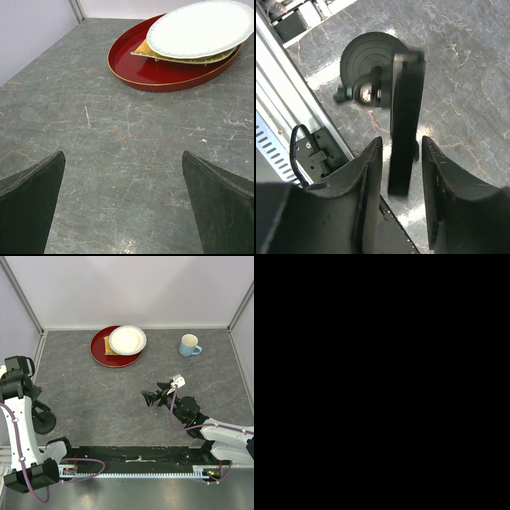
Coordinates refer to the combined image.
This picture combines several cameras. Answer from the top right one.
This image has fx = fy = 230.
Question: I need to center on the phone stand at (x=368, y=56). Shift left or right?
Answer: Left.

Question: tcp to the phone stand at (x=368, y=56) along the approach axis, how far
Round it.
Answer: Roughly 19 centimeters.

